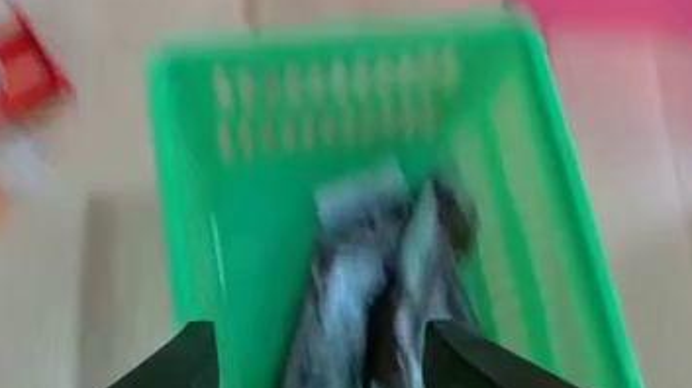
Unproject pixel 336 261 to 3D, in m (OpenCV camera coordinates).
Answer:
(-0.004, 0.021, 0.202)

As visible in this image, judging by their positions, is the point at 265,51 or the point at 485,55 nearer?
the point at 265,51

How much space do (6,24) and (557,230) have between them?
200 mm

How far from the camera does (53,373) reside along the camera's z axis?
0.621ft

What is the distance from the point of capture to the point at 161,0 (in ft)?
0.794

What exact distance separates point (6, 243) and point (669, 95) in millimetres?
254

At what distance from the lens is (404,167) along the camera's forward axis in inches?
9.11

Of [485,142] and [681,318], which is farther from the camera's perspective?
[681,318]

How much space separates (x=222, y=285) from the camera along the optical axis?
0.674ft

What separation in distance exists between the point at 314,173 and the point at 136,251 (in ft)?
0.219

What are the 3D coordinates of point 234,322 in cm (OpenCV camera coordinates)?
(-3.6, 4.2, 20.3)

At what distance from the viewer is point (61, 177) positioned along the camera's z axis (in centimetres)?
21.1

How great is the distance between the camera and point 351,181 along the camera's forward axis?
0.735 feet

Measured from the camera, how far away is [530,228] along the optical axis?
0.197 m

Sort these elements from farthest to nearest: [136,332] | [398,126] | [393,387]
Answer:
[398,126], [136,332], [393,387]

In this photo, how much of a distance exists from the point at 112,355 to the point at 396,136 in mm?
120

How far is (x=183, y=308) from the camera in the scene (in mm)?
149

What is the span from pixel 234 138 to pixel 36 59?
0.074m

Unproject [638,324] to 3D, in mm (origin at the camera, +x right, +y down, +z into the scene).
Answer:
(102, 46, 233)

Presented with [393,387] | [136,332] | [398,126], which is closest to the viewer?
[393,387]

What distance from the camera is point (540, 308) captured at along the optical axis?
194 mm

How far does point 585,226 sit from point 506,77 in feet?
0.174

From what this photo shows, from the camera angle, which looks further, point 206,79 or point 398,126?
point 398,126
